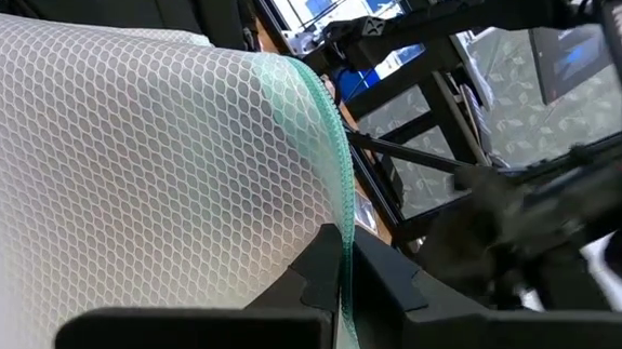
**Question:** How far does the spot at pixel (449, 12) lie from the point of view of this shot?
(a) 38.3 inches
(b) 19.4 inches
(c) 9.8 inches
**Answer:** (b)

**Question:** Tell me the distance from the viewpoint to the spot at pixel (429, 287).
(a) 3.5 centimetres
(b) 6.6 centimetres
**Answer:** (b)

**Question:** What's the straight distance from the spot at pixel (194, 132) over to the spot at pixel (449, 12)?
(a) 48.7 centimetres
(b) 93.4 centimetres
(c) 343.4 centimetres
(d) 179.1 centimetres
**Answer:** (a)

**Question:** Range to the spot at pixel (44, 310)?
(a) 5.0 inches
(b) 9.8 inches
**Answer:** (a)

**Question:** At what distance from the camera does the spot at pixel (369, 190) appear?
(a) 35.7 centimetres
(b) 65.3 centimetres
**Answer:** (b)

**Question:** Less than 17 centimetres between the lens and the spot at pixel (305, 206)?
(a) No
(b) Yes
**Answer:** (b)

